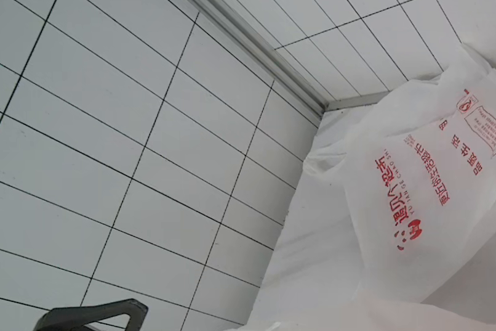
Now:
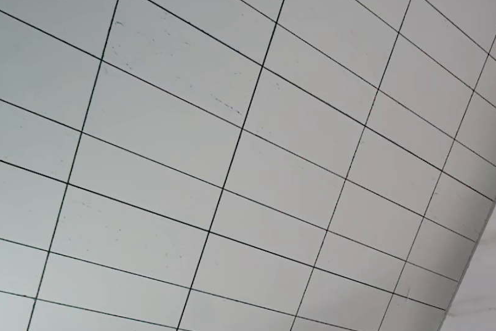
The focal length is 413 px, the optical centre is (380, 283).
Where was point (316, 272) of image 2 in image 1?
hidden
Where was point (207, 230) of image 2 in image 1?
out of view
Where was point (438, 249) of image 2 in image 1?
[224, 296]
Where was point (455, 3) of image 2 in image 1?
[219, 83]
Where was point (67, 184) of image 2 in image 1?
out of view
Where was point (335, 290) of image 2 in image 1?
out of view
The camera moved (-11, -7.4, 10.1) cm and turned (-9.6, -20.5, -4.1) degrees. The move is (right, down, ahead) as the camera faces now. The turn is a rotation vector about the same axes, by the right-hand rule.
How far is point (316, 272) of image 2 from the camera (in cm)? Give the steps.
In image 1: hidden, so can't triangulate
Estimated depth ≈ 68.1 cm
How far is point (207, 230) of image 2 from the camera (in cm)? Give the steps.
In image 1: out of view, so can't triangulate
Estimated depth ≈ 58.6 cm
